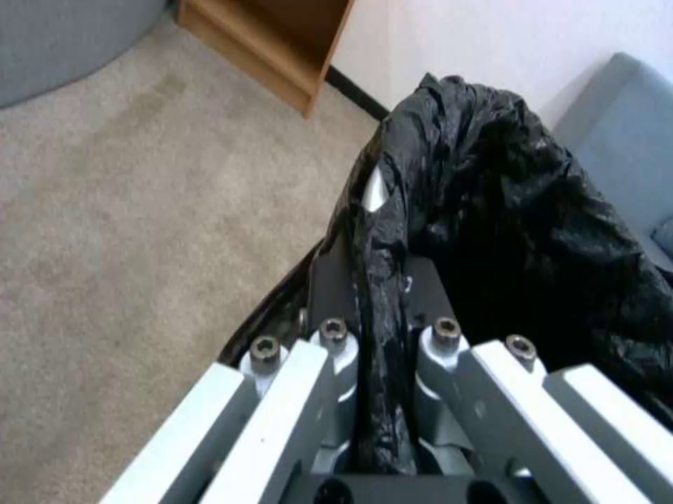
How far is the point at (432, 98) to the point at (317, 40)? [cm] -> Close to 109.5 cm.
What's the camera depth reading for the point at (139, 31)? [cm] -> 73.7 cm.
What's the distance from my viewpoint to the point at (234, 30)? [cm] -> It's roughly 90.7 cm from the lens.
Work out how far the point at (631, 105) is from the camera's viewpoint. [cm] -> 107.4 cm from the camera.
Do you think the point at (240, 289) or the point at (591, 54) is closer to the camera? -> The point at (240, 289) is closer.
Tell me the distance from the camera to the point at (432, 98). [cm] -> Its depth is about 15.1 cm.
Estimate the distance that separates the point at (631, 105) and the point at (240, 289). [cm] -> Close to 127.2 cm.
